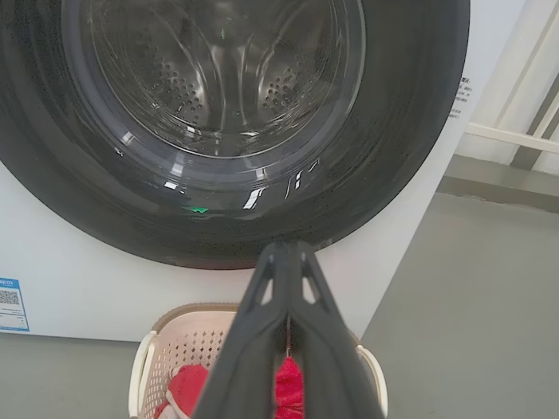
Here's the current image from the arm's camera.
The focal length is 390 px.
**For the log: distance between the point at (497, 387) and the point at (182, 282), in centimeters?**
roughly 64.0 cm

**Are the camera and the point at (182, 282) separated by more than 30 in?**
no

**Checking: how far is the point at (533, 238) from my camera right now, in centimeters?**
roughly 134.6 cm

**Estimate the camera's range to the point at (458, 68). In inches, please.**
roughly 15.4 in

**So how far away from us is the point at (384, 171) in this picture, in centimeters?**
roughly 45.3 cm

